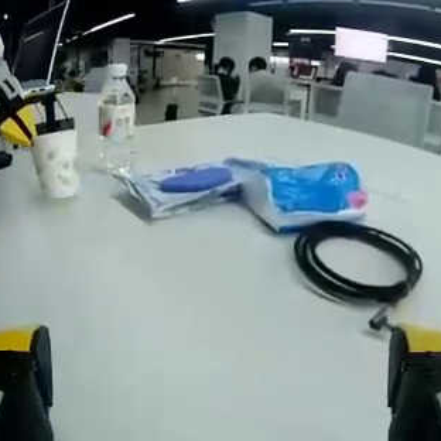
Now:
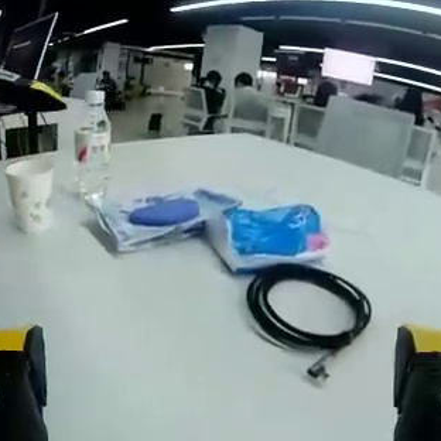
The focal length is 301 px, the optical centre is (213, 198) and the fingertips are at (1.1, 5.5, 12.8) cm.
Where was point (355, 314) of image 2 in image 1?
[406, 269]
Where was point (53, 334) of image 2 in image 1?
[82, 305]
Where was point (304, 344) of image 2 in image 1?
[360, 297]
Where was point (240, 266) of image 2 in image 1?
[283, 224]
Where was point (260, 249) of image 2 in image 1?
[302, 206]
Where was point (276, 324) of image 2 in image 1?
[328, 278]
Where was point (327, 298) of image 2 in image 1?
[375, 253]
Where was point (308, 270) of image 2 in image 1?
[352, 227]
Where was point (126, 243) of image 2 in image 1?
[160, 209]
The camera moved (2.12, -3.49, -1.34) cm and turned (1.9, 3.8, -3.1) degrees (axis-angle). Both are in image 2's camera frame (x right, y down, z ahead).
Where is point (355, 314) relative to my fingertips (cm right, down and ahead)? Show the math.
Match in image 1: (406, 269)
Lens distortion: too large to triangulate
Depth by eye ≈ 27.7 cm
Right of the camera ≈ 15.1 cm
Down from the camera ≈ 12.3 cm
Offset = (right, down, depth) - fingertips = (15.1, 12.3, 27.7) - (1.1, 5.5, 12.8) = (14.0, 6.8, 14.9) cm
Is that point where the fingertips would close? no
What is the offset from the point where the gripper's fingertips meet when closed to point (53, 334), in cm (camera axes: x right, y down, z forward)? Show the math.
Match in image 1: (82, 305)
Lens distortion: too large to triangulate
Depth by eye ≈ 22.0 cm
Right of the camera ≈ -14.3 cm
Down from the camera ≈ 12.1 cm
Offset = (right, down, depth) - fingertips = (-14.3, 12.1, 22.0) - (1.1, 5.5, 12.8) = (-15.4, 6.6, 9.2) cm
Is that point where the fingertips would close? no
